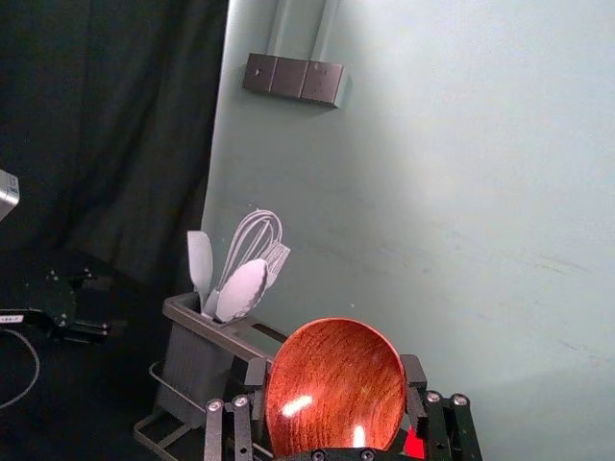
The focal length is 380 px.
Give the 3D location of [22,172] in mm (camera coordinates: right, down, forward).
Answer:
(-554, -115, 730)

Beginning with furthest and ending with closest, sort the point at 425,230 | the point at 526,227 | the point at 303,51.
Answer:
the point at 303,51 > the point at 425,230 > the point at 526,227

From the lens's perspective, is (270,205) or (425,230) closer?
(425,230)

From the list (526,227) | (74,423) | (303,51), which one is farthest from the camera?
(303,51)

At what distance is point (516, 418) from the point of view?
759mm

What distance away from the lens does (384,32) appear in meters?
0.809

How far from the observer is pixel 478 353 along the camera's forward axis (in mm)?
782

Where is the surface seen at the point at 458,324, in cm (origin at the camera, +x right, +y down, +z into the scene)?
(32.1, 19.6, 79.5)

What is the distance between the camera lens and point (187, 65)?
0.905m

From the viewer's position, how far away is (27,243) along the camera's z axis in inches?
30.77

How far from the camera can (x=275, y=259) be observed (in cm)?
38.9

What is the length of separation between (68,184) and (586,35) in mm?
1036

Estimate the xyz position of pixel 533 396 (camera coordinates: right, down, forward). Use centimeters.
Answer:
(44.9, 32.7, 74.2)

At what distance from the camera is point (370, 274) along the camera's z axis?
2.867ft

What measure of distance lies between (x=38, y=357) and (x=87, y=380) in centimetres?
7.5

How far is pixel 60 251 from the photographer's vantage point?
832 mm

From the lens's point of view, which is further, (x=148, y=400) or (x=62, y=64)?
(x=62, y=64)

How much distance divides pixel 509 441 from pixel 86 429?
780 mm

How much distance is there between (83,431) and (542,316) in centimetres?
76.6

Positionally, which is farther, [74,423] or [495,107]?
[495,107]

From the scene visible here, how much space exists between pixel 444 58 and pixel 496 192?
0.291 metres

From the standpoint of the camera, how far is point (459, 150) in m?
0.764

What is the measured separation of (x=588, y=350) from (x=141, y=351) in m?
0.778
